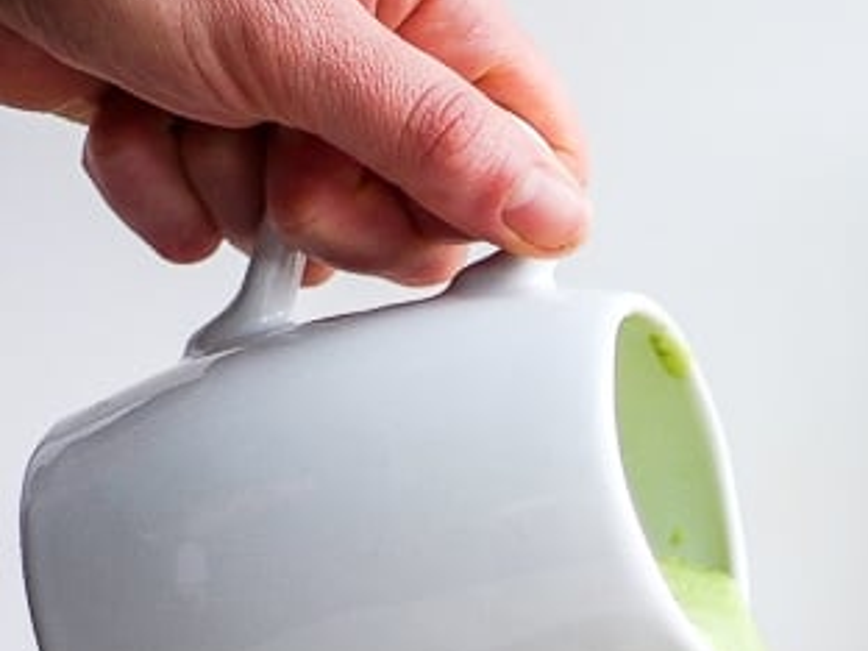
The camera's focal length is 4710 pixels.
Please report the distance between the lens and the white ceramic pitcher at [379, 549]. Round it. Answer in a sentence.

In this image, the depth of the white ceramic pitcher at [379, 549] is roughly 70 centimeters.

